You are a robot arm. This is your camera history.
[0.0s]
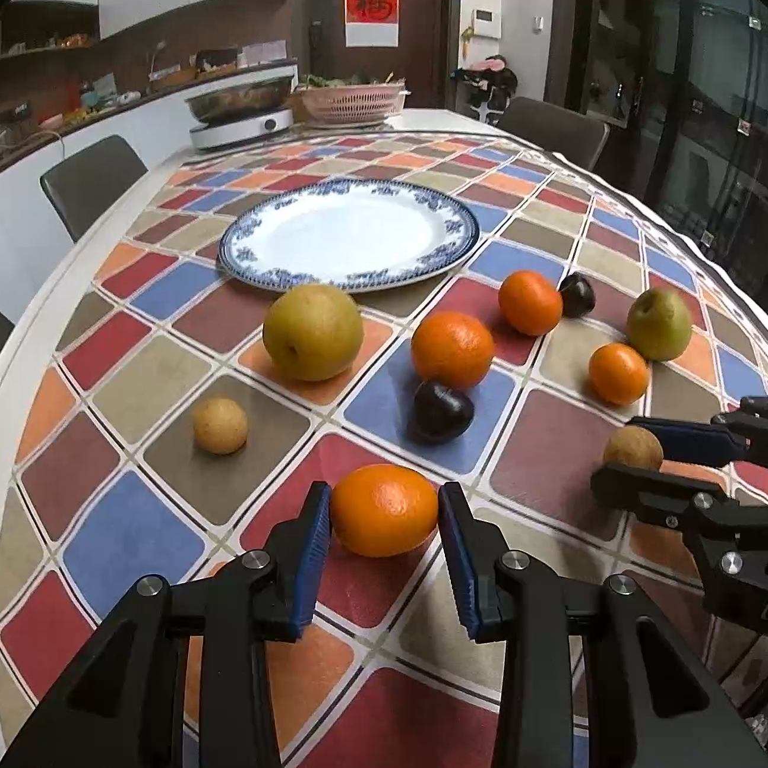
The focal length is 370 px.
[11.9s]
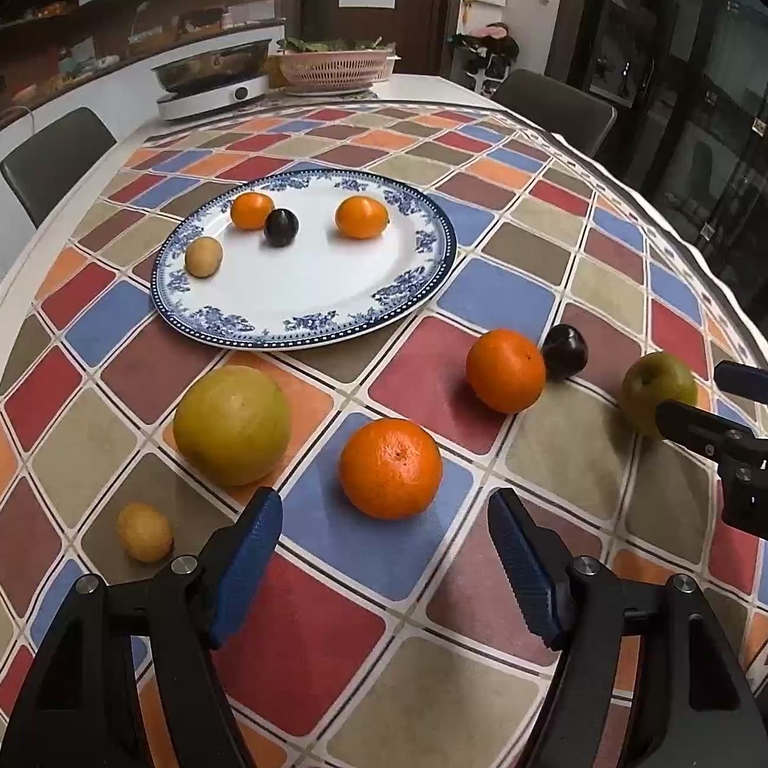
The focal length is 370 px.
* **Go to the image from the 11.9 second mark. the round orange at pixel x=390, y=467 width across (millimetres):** 40
